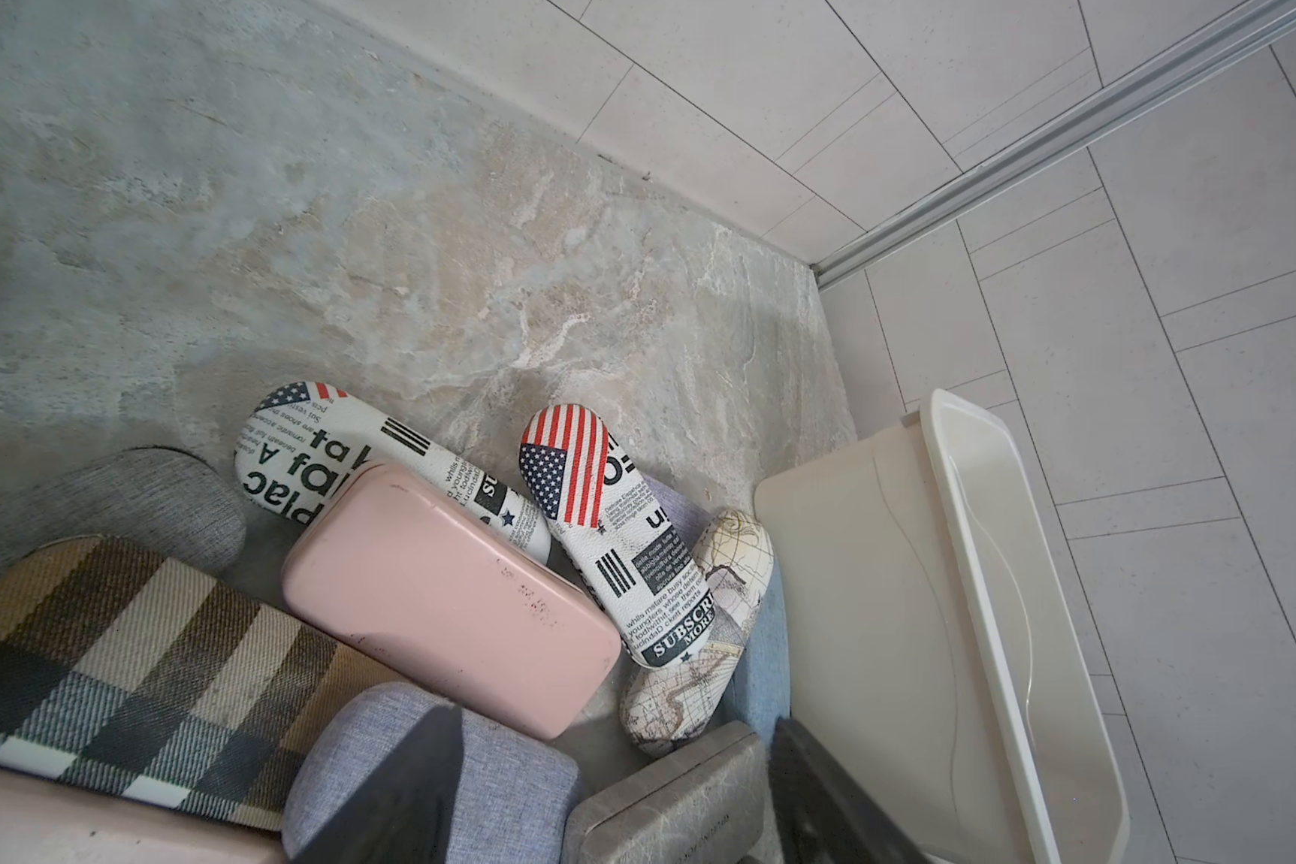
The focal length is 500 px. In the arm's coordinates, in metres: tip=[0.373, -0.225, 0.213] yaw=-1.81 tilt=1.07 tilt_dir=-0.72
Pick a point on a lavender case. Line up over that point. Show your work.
Lavender case: pixel (515, 780)
Going straight down, the gripper lands at: (393, 702)
Gap right in the picture ≈ 0.058 m
Gap up in the picture ≈ -0.029 m
Picture right, in the arm's axes = (cos(yaw), sin(yaw)) = (cos(-1.81), sin(-1.81)) = (-0.237, -0.972)
Picture up, in the arm's axes = (-sin(yaw), cos(yaw)) = (0.972, -0.237)
Move = gap right × picture right + gap up × picture up = 0.058 × (-0.237, -0.972) + (-0.029) × (0.972, -0.237) = (-0.042, -0.050) m
Target = tip + move = (0.373, -0.225) + (-0.042, -0.050) = (0.331, -0.275) m
Distance to move = √((-0.042)² + (-0.050)²) = 0.065 m
Lined up already (within 0.02 m)? 0.065 ≥ 0.02, so no
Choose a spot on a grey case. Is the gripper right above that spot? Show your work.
Grey case: pixel (676, 799)
Going straight down, the gripper lands at: (393, 702)
Gap right in the picture ≈ 0.159 m
Gap up in the picture ≈ -0.048 m
Picture right, in the arm's axes = (cos(yaw), sin(yaw)) = (cos(-1.81), sin(-1.81)) = (-0.237, -0.972)
Picture up, in the arm's axes = (-sin(yaw), cos(yaw)) = (0.972, -0.237)
Move = gap right × picture right + gap up × picture up = 0.159 × (-0.237, -0.972) + (-0.048) × (0.972, -0.237) = (-0.084, -0.143) m
Target = tip + move = (0.373, -0.225) + (-0.084, -0.143) = (0.289, -0.368) m
Distance to move = √((-0.084)² + (-0.143)²) = 0.166 m
Lined up (within 0.02 m)? 0.166 ≥ 0.02, so no
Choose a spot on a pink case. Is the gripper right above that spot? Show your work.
Pink case: pixel (451, 587)
Going straight down, the gripper lands at: (393, 702)
Gap right in the picture ≈ 0.023 m
Gap up in the picture ≈ 0.043 m
Picture right, in the arm's axes = (cos(yaw), sin(yaw)) = (cos(-1.81), sin(-1.81)) = (-0.237, -0.972)
Picture up, in the arm's axes = (-sin(yaw), cos(yaw)) = (0.972, -0.237)
Move = gap right × picture right + gap up × picture up = 0.023 × (-0.237, -0.972) + 0.043 × (0.972, -0.237) = (0.036, -0.033) m
Target = tip + move = (0.373, -0.225) + (0.036, -0.033) = (0.409, -0.258) m
Distance to move = √(0.036² + (-0.033)²) = 0.049 m
Lined up (within 0.02 m)? 0.049 ≥ 0.02, so no
